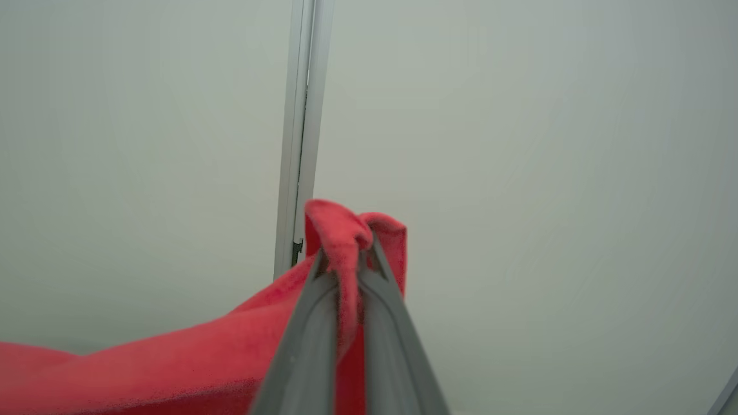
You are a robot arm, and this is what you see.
From where the picture was taken, the point at (x=575, y=197) is about 25.2 inches away.
From the viewpoint of this photo, the point at (x=501, y=386) is 29.3 inches away.
Measured in 3D, the distance from the point at (x=501, y=386) to the point at (x=575, y=197) is 18.5 inches.
Measured point to point, the point at (x=599, y=311) and the point at (x=437, y=229) are 16.4 inches apart.
